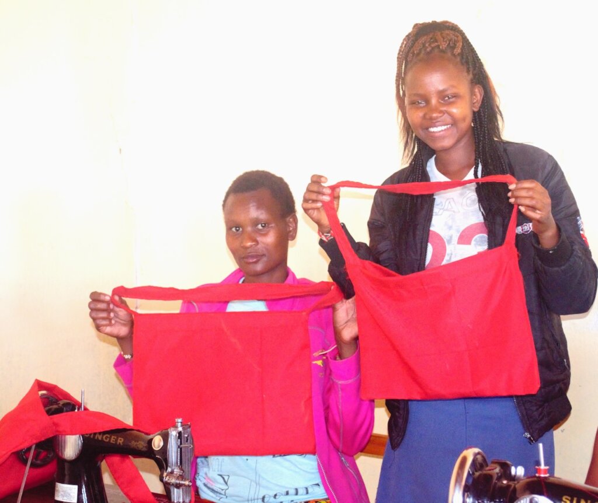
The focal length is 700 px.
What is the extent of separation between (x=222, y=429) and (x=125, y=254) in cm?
141

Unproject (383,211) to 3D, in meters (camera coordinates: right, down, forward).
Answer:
(0.27, -0.13, 2.19)

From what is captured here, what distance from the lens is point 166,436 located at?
1.72 m

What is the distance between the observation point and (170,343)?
2.15 metres

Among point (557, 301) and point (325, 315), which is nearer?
point (557, 301)

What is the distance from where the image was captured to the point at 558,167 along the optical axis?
1.95 metres

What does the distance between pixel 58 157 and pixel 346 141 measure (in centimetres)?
127

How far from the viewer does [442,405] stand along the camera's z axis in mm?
1941

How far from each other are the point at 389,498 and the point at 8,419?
1087 millimetres

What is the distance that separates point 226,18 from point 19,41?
89 cm

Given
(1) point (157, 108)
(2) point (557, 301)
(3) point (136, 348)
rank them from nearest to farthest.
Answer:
(2) point (557, 301) → (3) point (136, 348) → (1) point (157, 108)

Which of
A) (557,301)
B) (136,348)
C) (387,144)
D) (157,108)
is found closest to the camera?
(557,301)

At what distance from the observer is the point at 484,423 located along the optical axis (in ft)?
6.13

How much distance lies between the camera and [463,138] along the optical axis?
6.79 ft

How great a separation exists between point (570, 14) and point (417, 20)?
21.4 inches

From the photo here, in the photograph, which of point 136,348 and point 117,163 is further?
point 117,163

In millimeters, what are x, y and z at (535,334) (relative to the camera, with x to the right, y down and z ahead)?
(639, 225, 1880)

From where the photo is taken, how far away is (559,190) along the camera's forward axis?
6.26ft

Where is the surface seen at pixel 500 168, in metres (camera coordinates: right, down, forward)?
(0.57, -0.24, 1.99)

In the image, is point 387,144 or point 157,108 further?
point 157,108

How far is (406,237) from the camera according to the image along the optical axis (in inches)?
81.5

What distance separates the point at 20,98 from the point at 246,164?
101cm

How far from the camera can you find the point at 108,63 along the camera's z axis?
128 inches
